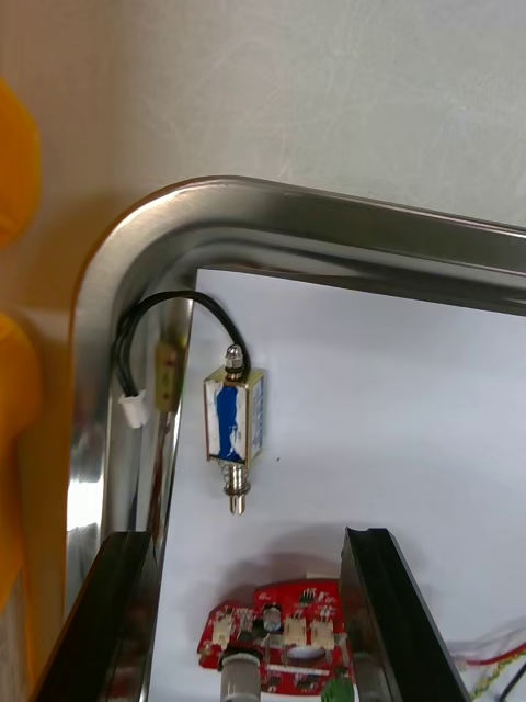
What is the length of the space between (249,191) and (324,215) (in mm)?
19

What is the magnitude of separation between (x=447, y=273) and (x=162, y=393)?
92mm

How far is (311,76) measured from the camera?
0.119 meters

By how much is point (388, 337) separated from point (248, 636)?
0.430ft

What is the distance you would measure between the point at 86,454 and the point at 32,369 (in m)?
0.036

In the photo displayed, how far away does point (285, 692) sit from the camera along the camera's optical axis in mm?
195

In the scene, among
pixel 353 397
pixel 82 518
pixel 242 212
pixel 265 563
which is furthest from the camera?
pixel 265 563

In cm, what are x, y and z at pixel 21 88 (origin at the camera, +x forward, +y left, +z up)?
(11.6, 6.3, 6.9)

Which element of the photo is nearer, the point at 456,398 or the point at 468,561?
the point at 456,398

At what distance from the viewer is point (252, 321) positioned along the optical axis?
0.138m

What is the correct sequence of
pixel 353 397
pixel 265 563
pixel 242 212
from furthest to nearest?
pixel 265 563, pixel 353 397, pixel 242 212

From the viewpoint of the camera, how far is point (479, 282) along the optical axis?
0.131 metres

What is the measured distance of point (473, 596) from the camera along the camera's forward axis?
18.3 cm

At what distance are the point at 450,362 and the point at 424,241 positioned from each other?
0.059 meters

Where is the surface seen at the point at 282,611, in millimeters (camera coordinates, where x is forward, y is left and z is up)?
(162, -11, -103)

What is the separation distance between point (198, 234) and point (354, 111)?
0.060m

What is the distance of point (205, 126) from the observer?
12.1cm

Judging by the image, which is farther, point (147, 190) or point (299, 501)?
point (299, 501)

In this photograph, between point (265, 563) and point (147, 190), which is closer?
point (147, 190)

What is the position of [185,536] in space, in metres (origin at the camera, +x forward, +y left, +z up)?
(0.164, 0.026, -0.075)

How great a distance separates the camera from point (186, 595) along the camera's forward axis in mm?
174

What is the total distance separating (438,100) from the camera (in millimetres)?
123

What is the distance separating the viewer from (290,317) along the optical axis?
0.139 meters
